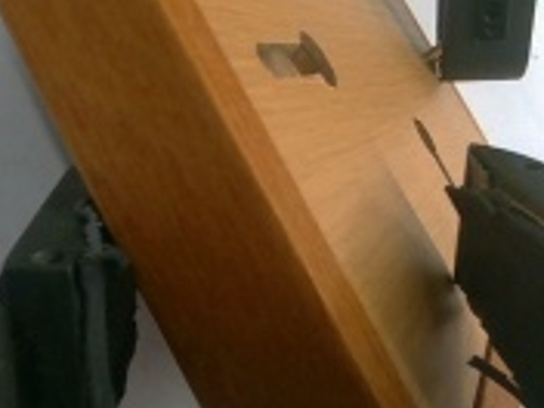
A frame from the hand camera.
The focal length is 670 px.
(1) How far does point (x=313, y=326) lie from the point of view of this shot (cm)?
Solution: 6.7 centimeters
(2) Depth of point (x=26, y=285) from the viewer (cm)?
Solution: 6.6 centimeters
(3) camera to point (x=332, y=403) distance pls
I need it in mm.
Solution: 68 millimeters
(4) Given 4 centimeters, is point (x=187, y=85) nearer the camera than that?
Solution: no
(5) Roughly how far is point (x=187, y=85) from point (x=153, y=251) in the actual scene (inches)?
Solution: 0.7 inches
